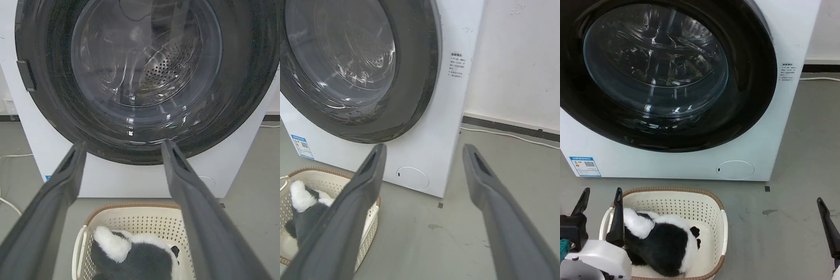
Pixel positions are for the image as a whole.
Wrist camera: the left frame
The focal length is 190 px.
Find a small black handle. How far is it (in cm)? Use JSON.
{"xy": [26, 75], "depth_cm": 36.2}
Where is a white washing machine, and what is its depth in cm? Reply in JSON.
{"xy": [123, 179], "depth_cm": 59.3}
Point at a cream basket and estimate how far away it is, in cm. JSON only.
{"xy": [134, 214], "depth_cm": 51.1}
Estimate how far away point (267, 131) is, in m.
1.018
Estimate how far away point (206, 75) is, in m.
0.417
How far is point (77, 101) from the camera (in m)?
0.427
